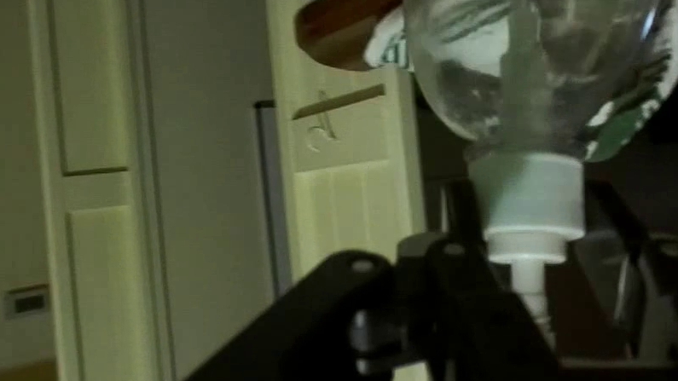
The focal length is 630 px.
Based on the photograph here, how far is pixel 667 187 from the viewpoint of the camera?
315.7cm

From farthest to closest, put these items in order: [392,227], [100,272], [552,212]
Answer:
[100,272] > [392,227] > [552,212]

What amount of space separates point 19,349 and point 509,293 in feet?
8.206

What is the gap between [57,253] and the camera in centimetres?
146.1

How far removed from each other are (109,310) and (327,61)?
39.38 inches

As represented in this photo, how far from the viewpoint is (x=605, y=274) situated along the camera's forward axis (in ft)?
0.471

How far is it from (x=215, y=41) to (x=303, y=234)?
3.066 ft

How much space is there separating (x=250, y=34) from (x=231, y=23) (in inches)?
2.43

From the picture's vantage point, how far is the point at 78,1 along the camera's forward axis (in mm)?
1547

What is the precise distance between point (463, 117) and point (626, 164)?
3250mm

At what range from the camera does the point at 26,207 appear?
2.323 m

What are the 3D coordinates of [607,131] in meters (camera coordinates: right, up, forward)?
(0.218, 0.047, 0.485)

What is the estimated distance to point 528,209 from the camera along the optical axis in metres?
0.143

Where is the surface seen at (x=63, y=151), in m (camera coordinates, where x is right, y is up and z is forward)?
(-0.615, 0.092, 1.495)

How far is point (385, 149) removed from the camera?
0.835m

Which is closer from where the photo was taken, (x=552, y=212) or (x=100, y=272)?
(x=552, y=212)

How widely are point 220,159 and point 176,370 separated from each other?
1.763ft

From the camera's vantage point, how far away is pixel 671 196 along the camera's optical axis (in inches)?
124.31

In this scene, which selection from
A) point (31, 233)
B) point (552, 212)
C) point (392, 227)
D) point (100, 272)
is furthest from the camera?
point (31, 233)

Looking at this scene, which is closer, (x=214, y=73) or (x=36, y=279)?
(x=214, y=73)

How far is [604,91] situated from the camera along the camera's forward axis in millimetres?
151

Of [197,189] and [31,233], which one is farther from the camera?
[31,233]

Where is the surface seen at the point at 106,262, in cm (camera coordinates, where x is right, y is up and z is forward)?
(-52.6, -16.3, 151.8)
